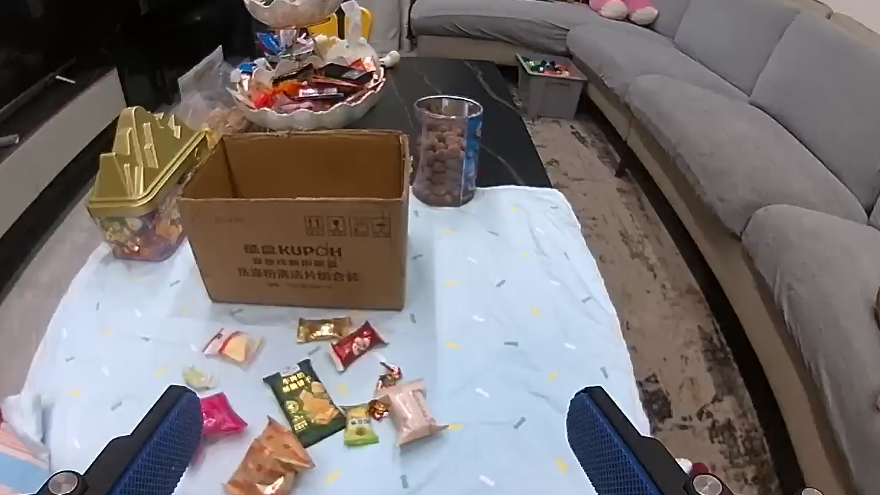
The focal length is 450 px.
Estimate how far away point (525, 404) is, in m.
0.406
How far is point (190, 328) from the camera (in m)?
0.487
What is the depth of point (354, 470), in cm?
36.2
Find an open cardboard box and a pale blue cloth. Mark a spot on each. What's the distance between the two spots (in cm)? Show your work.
Open cardboard box: at (303, 221), depth: about 42.3 cm
Pale blue cloth: at (509, 337), depth: about 46.8 cm
Gap across the image: about 24.6 cm
Depth gap = 46.8 - 42.3 = 4.5 cm
Total distance = sqrt(gap across the image^2 + depth gap^2) = sqrt(24.6^2 + 4.5^2) = 25.0 cm
